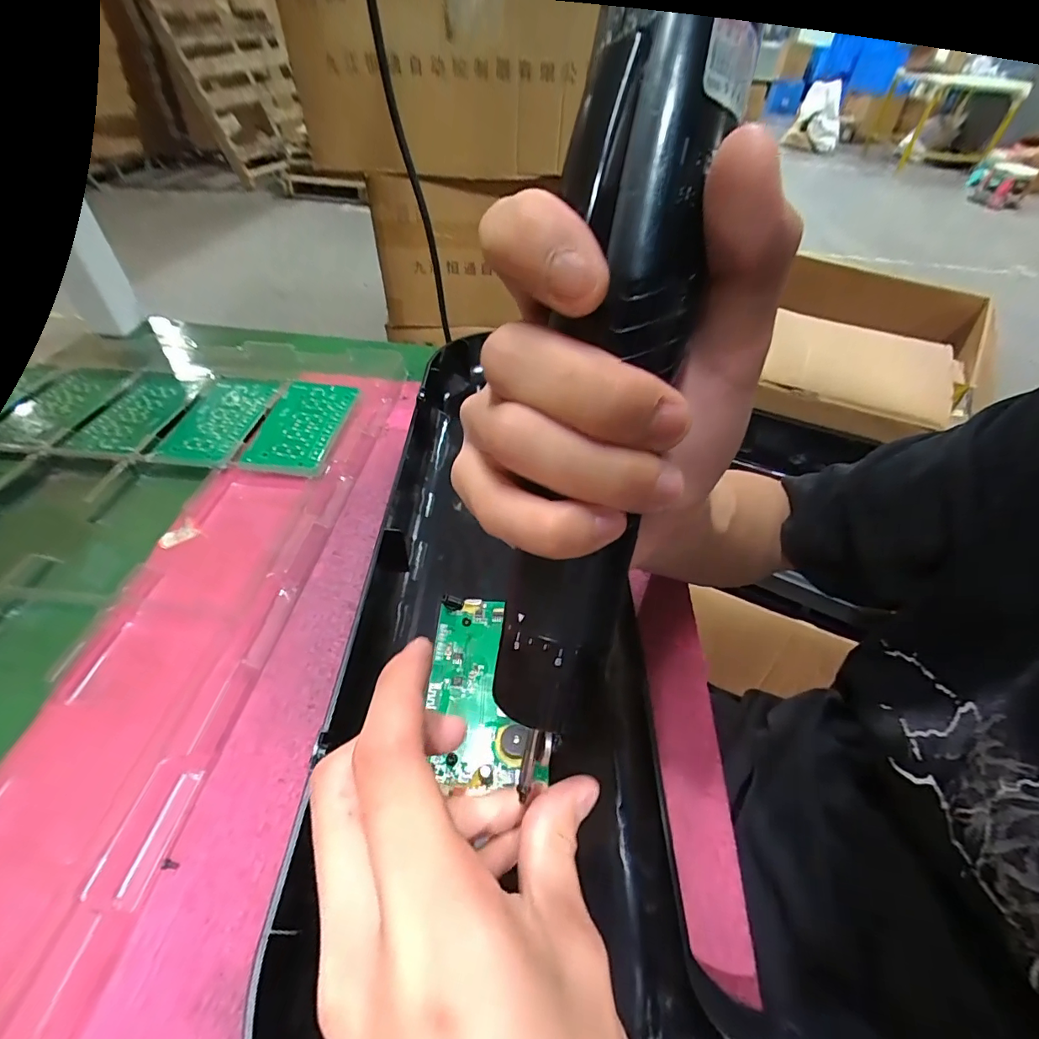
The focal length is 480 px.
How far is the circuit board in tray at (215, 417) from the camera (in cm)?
39.9
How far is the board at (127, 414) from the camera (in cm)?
40.5
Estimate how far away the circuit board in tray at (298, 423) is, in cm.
39.6
